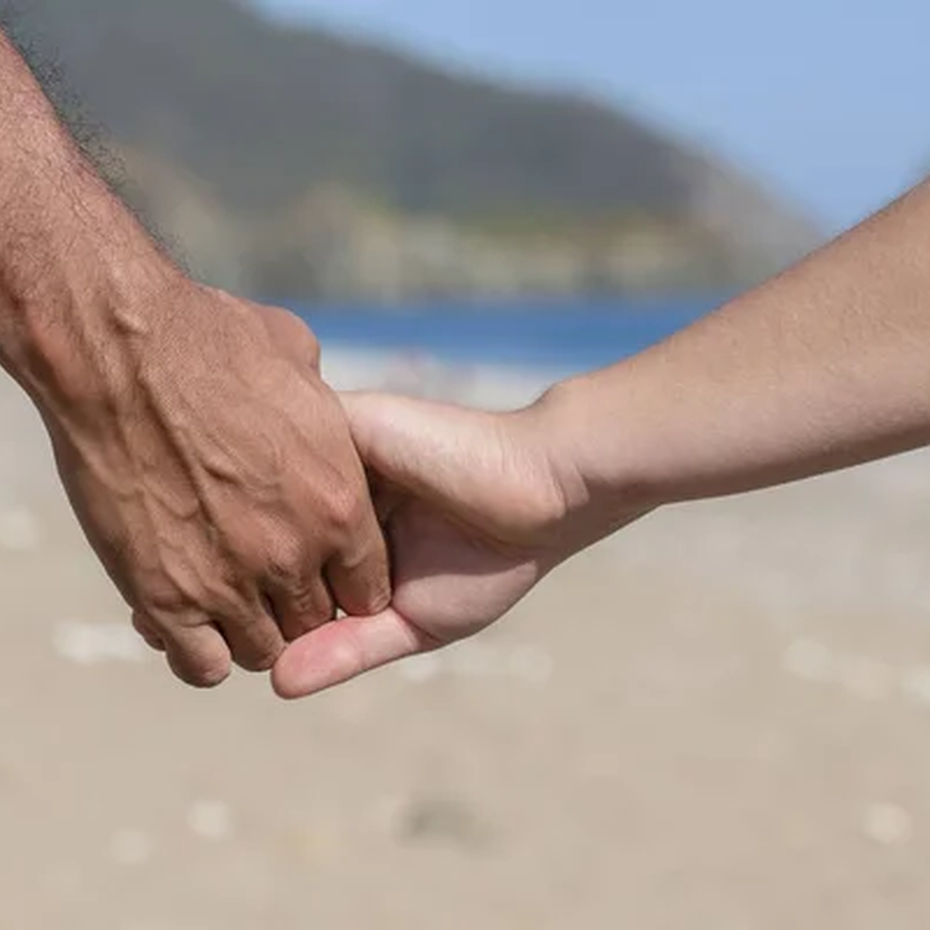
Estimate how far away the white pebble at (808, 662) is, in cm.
591.0
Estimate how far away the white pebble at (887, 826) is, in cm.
416.0
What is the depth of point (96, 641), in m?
5.074
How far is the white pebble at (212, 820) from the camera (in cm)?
371.5
